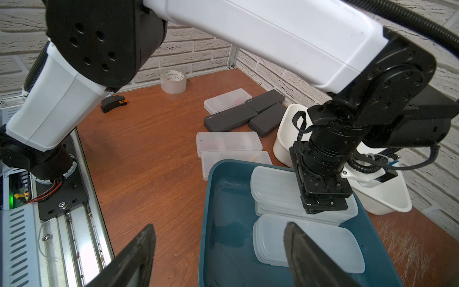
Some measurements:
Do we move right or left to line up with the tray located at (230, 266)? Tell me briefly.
Right, that's it.
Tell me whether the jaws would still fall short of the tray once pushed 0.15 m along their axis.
No.
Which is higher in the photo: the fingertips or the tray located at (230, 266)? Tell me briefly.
In the photo, the fingertips appear higher than the tray located at (230, 266).
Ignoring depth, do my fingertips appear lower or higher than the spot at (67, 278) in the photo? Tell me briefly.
In the photo, the fingertips appear higher than the spot at (67, 278).
